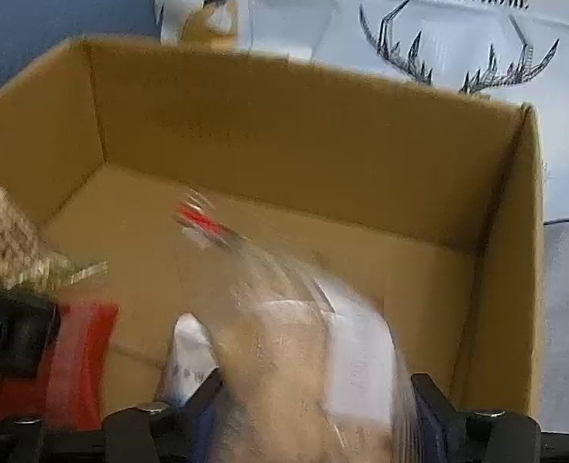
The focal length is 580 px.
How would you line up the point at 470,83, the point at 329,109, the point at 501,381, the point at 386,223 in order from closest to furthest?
the point at 501,381
the point at 329,109
the point at 386,223
the point at 470,83

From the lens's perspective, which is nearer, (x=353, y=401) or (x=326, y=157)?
(x=353, y=401)

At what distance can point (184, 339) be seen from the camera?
0.271 metres

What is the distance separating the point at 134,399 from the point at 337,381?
179 mm

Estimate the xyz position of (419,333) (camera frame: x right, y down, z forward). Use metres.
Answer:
(0.069, 0.052, 0.289)

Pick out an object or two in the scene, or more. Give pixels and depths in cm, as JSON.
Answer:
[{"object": "red packet", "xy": [80, 357], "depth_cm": 25.7}]

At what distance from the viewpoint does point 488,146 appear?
0.929ft

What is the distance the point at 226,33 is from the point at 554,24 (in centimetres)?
31.4

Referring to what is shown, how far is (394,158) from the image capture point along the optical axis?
311 millimetres

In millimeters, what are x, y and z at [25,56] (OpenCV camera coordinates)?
(-181, -122, 363)

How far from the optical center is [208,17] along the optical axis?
0.522 meters

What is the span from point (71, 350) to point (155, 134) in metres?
0.160

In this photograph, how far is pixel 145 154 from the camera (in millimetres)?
379

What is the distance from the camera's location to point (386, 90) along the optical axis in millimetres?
287

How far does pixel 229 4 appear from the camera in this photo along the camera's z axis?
1.730 ft

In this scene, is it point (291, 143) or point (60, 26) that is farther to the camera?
point (60, 26)

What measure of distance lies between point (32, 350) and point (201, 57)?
219 mm

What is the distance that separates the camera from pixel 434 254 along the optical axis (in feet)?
1.085
